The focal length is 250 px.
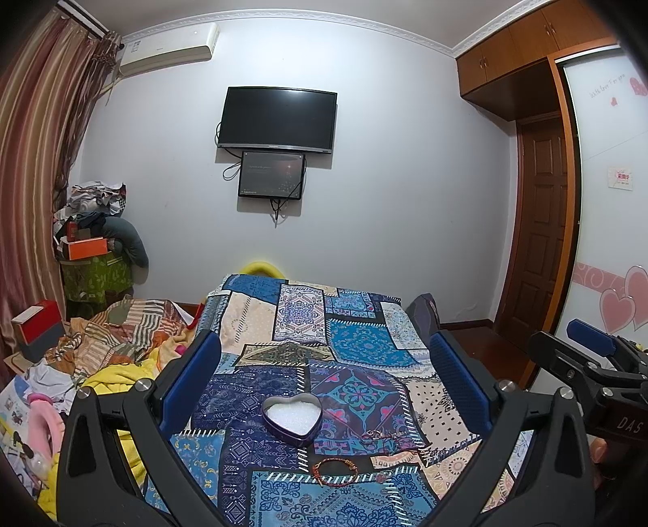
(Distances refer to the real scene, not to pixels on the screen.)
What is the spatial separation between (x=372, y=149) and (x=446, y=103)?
2.729 feet

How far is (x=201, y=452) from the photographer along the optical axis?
25.6 cm

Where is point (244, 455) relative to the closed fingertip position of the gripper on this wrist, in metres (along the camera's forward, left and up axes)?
(0.133, 0.116, -0.244)

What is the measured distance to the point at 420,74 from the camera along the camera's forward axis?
1.455 metres

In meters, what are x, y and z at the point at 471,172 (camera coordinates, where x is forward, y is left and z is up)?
(1.684, -1.195, 0.725)

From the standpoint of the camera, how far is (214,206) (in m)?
1.489

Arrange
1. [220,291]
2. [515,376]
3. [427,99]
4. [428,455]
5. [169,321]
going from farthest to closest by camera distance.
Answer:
[427,99]
[515,376]
[169,321]
[220,291]
[428,455]

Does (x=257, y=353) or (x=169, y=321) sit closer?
(x=257, y=353)

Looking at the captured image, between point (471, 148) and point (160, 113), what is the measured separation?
95.68 inches

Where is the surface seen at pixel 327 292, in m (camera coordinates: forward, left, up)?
(1.013, -0.011, -0.125)

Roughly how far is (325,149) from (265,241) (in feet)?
2.292

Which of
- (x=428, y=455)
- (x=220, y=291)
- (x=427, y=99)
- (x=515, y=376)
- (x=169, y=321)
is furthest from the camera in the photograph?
(x=427, y=99)

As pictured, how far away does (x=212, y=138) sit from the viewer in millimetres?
1385

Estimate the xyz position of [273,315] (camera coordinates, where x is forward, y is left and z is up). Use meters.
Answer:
(0.817, 0.173, -0.181)

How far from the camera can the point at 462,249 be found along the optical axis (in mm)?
1816

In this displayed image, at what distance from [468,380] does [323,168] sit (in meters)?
1.602

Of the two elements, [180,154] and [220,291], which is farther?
[180,154]

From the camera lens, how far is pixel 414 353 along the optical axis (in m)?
0.733

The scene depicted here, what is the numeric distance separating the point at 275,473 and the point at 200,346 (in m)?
0.291

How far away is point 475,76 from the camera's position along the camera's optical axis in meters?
1.277

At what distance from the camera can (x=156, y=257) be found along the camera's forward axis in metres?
1.485

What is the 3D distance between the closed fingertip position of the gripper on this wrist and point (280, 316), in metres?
0.724

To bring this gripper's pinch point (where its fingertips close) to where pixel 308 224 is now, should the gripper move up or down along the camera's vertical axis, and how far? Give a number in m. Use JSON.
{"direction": "up", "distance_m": 0.273}

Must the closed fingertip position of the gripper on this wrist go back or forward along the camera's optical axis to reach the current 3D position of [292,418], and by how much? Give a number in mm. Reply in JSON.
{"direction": "forward", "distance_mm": 213}

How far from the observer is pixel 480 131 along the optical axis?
1.622 m

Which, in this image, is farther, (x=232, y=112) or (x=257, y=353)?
(x=232, y=112)

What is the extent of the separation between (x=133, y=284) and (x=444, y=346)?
81.60 inches
